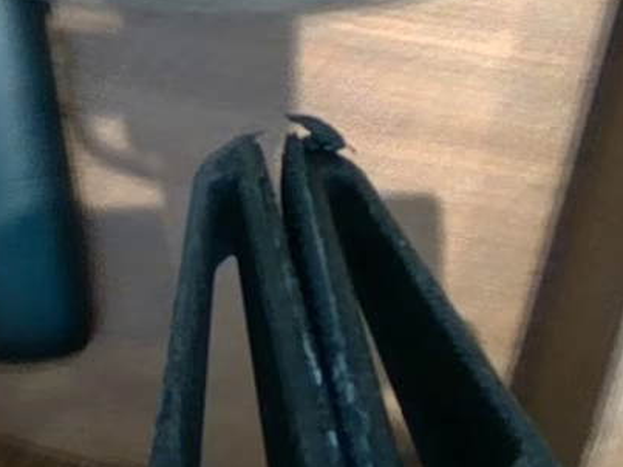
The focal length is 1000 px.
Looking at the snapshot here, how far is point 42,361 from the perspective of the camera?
30.1cm

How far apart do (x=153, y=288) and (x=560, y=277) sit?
0.113 metres

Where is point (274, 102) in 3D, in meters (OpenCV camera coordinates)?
(-0.011, -0.037, 0.283)

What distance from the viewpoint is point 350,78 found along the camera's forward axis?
28.1cm

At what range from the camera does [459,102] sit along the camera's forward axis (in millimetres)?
282

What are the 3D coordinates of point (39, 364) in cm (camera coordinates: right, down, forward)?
(-8.5, 4.1, 30.8)

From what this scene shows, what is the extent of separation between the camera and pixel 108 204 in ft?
0.962

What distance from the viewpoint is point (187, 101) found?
28.4 cm

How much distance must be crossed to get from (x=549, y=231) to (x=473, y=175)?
25 millimetres

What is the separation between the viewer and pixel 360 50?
279mm

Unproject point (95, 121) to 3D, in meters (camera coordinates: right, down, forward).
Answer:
(-0.063, -0.033, 0.286)

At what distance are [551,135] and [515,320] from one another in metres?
0.053

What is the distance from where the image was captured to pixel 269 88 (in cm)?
28.2

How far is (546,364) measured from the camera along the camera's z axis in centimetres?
28.2

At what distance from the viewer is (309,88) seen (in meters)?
0.282
